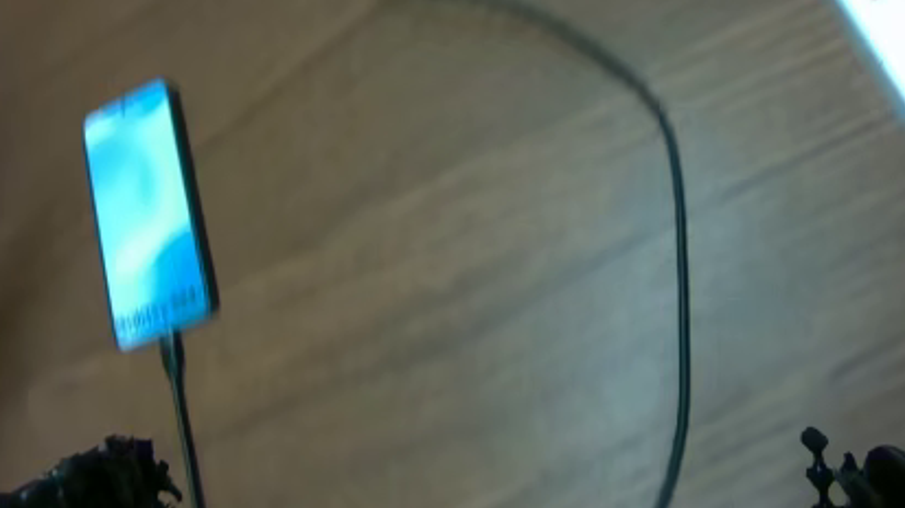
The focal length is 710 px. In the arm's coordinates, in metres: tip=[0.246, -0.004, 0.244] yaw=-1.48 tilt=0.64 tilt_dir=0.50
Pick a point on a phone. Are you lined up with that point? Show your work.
Phone: at (161, 287)
Where the gripper would land, going straight down: (670, 372)
Gap right in the image ≈ -0.299 m
Gap up in the image ≈ 0.043 m
Image right, in the arm's axes = (cos(yaw), sin(yaw)) = (cos(-1.48), sin(-1.48)) = (0.091, -0.996)
Image up, in the arm's axes = (-sin(yaw), cos(yaw)) = (0.996, 0.091)
Move = gap right · image right + gap up · image up = -0.299 · (0.091, -0.996) + 0.043 · (0.996, 0.091) = (0.016, 0.302) m
Goal = tip + move = (0.246, -0.004) + (0.016, 0.302) = (0.262, 0.298) m
Length of the move = √(0.016² + 0.302²) = 0.302 m
Lined up (within 0.02 m)? 0.302 ≥ 0.02, so no
